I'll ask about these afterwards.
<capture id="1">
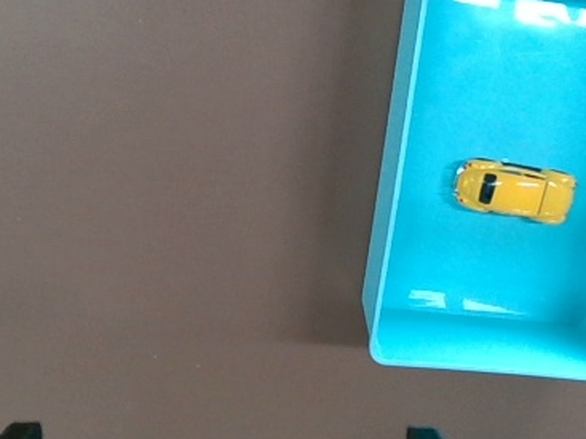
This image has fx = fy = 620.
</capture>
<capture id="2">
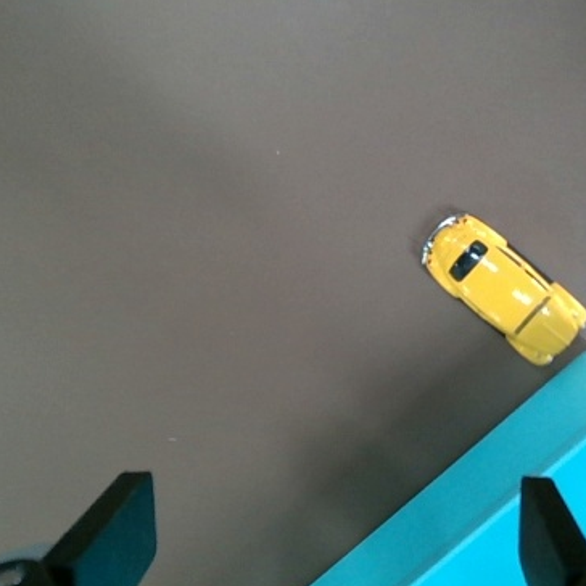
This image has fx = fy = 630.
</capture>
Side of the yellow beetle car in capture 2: right.
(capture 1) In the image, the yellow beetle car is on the right.
